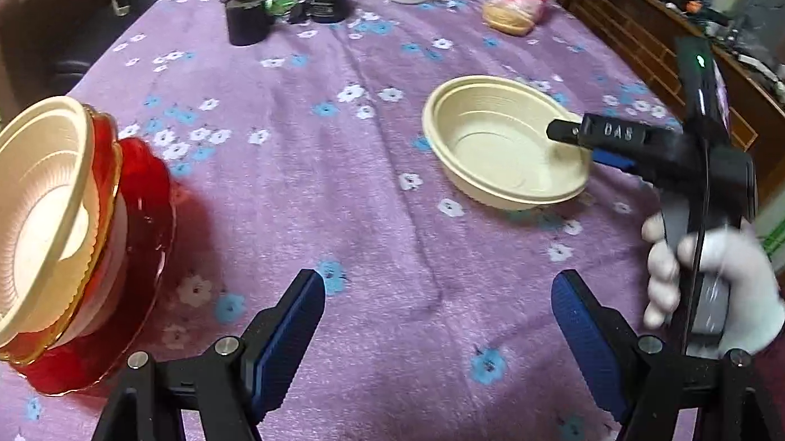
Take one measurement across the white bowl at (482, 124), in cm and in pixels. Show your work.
Real size: about 13.6 cm
Opposite edges: (422, 117), (589, 172)
Size in the image = sqrt((589 - 422)^2 + (172 - 117)^2) = 176 px
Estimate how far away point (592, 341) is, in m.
0.081
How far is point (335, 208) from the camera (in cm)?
24.3
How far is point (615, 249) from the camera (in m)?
0.265
